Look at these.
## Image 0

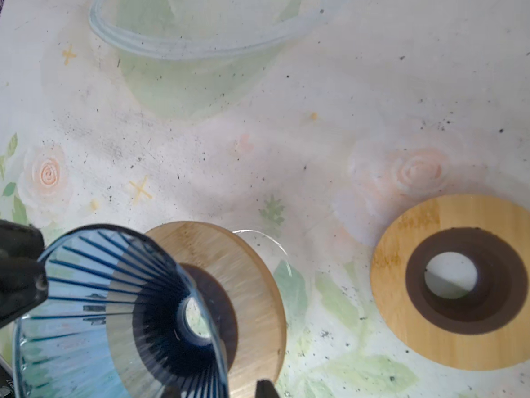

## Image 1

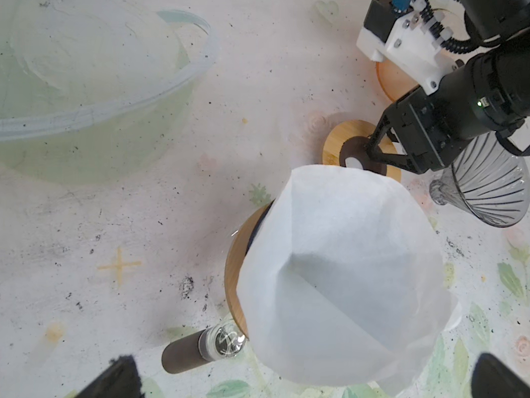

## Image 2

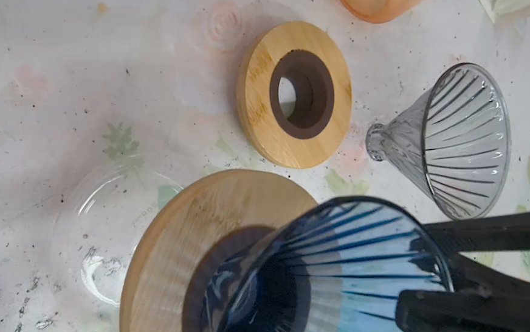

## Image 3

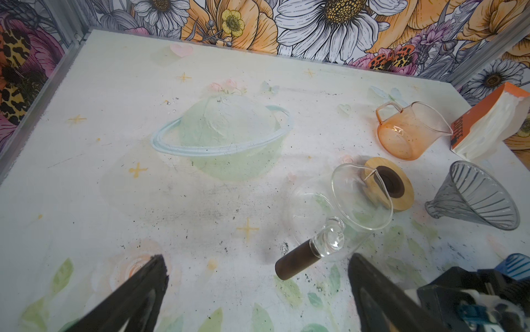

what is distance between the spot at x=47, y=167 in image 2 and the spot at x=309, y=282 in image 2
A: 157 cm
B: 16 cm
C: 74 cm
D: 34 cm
B
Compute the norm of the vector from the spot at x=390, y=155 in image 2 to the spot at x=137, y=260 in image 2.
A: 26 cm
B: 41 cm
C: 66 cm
A
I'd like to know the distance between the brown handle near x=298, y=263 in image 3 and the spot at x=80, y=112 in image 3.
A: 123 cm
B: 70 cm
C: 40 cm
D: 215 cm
C
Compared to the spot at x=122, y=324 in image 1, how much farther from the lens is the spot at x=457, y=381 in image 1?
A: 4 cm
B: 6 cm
B
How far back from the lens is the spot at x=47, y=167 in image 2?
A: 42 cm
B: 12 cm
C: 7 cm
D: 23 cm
D
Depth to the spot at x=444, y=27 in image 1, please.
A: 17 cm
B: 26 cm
B
